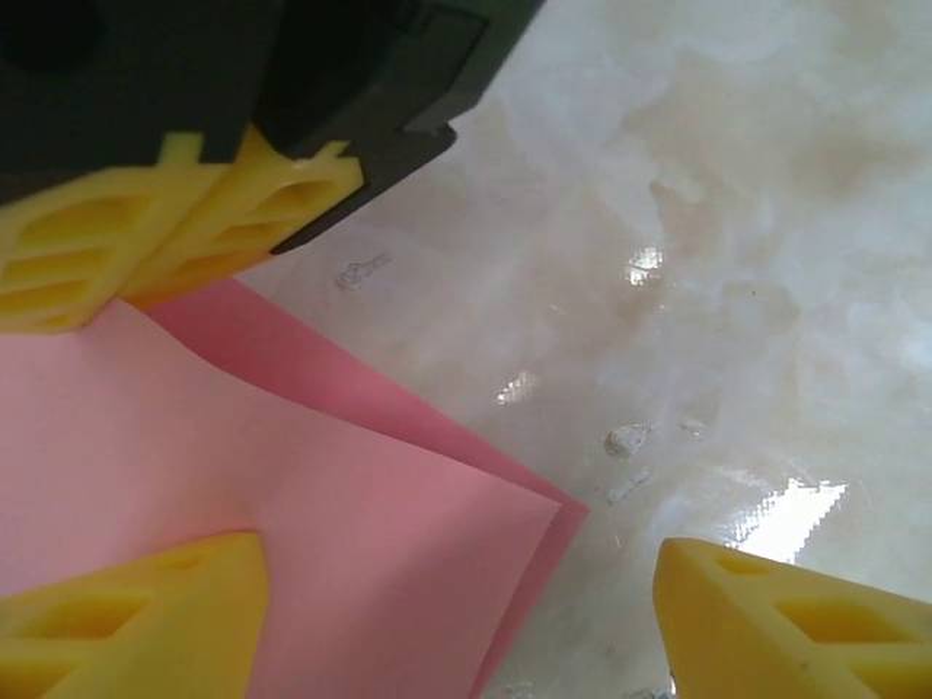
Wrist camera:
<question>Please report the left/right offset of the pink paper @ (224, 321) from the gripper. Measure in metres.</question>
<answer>Left 0.055 metres.</answer>
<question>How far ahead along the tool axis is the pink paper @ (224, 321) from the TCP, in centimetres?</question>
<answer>5.2 centimetres.</answer>
